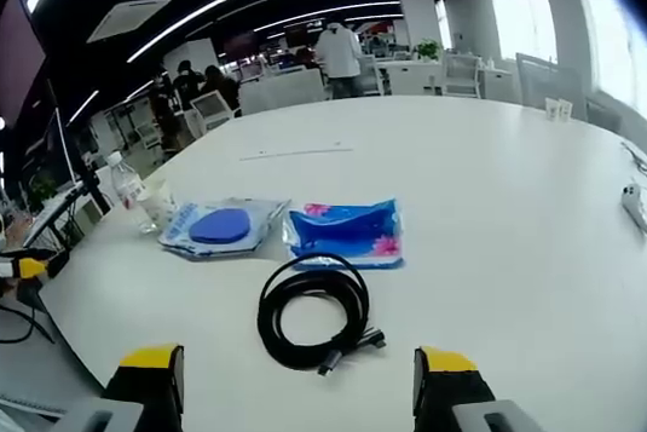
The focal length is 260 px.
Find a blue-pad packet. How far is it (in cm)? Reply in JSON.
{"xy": [360, 234], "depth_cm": 29.3}
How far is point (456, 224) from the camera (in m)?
0.278
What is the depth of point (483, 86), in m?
1.918
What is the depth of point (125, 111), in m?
3.814
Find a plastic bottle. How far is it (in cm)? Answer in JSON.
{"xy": [132, 191], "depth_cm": 41.3}
